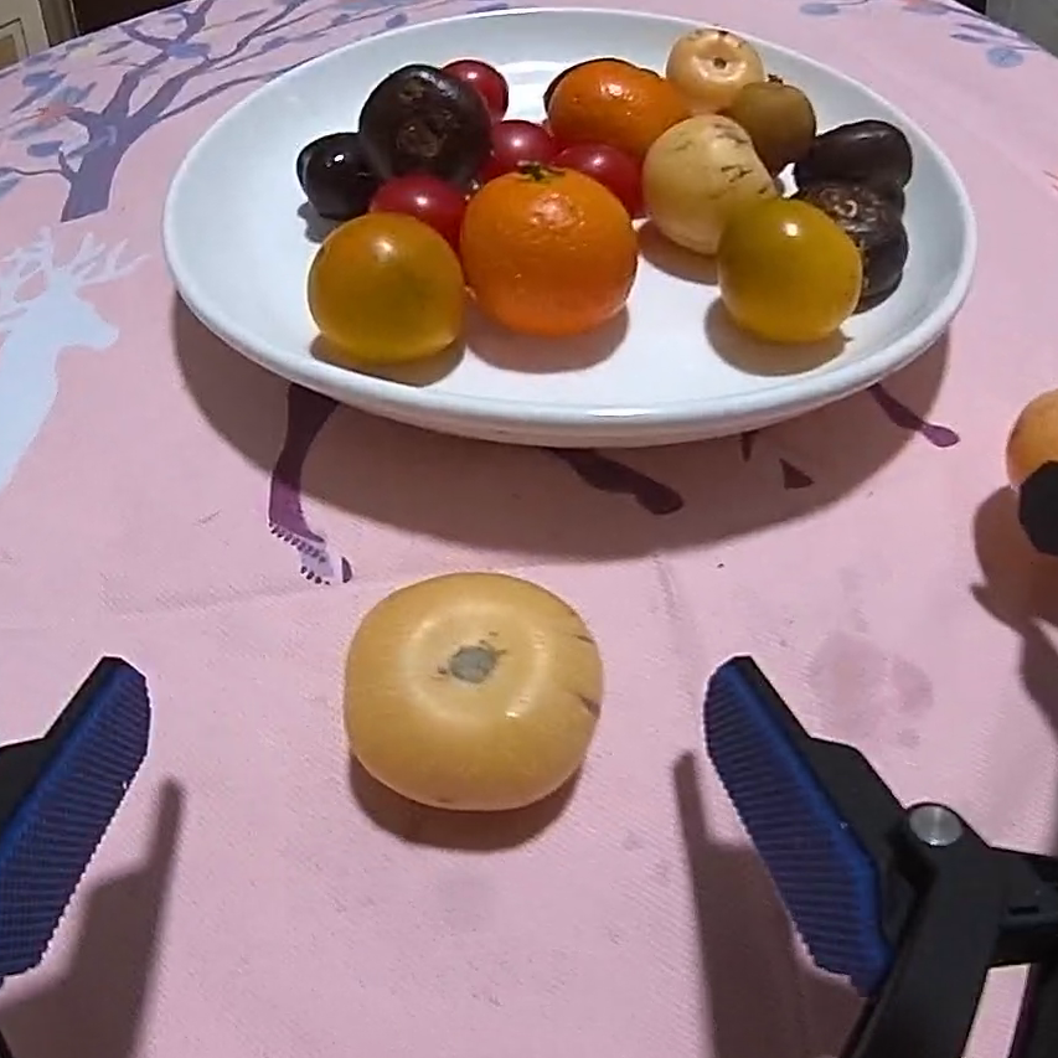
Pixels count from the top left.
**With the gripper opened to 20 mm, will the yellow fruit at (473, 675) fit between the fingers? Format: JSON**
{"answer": false}

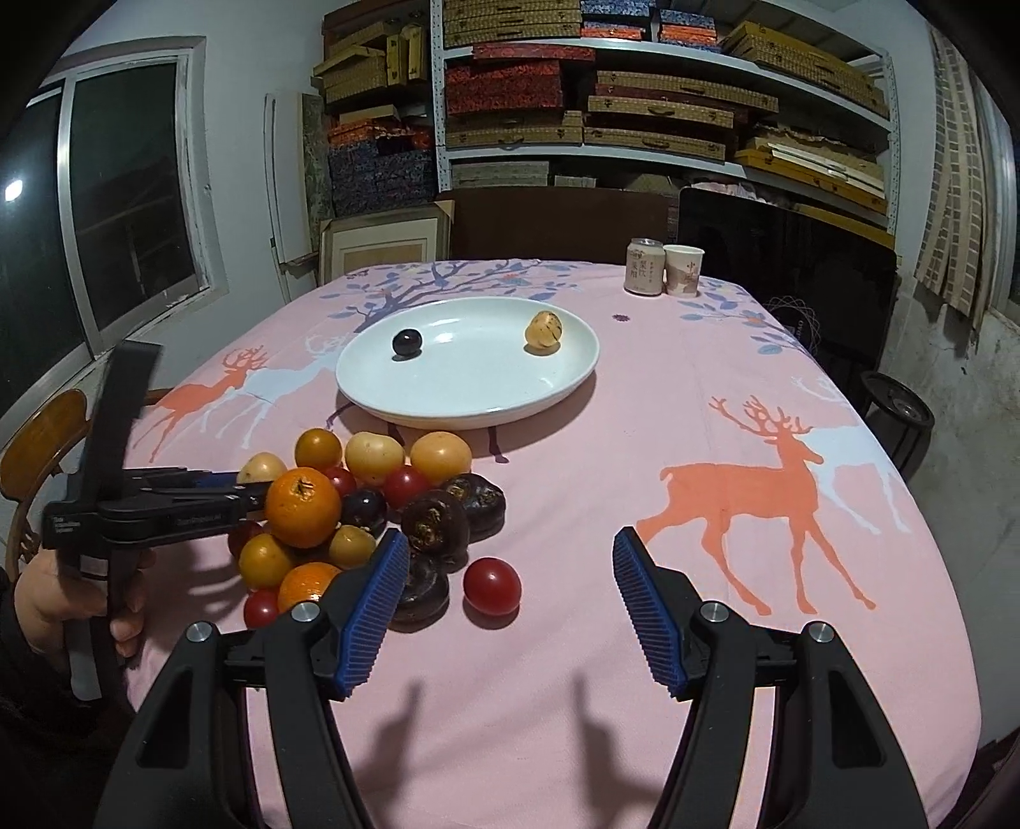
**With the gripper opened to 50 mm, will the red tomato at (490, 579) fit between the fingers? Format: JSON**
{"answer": true}

